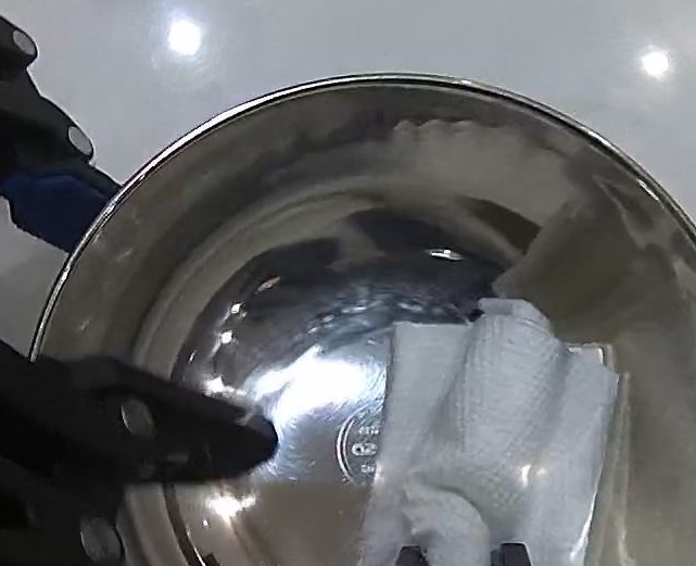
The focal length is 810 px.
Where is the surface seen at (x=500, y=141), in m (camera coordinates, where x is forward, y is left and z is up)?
(0.137, -0.025, 0.024)

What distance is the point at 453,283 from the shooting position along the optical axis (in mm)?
153

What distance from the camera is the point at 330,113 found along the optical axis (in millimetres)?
136

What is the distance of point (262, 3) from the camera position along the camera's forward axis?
0.23 metres

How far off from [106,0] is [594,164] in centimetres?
16.7

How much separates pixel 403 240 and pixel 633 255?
0.140 ft

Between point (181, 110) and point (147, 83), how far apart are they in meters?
0.01

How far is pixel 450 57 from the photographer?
0.723 feet

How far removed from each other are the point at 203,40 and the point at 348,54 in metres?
0.04

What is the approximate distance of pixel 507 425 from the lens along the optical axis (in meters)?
0.14

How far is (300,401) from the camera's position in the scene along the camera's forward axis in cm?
17.8

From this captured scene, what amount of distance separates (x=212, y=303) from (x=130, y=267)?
0.066 ft

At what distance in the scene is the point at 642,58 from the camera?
220 mm

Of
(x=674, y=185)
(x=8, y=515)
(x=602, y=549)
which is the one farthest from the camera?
(x=674, y=185)

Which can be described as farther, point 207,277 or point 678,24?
point 678,24

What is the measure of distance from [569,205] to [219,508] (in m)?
0.10

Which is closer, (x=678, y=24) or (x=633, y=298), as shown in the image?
(x=633, y=298)

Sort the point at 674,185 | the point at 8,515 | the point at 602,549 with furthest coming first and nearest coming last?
1. the point at 674,185
2. the point at 602,549
3. the point at 8,515

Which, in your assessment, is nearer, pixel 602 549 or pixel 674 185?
pixel 602 549

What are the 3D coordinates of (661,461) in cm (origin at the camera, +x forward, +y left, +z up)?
(13.1, -5.4, -3.0)

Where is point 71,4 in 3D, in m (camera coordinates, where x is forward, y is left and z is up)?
(0.232, 0.087, 0.086)

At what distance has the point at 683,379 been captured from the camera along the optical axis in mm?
129

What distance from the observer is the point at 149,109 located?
0.22 m
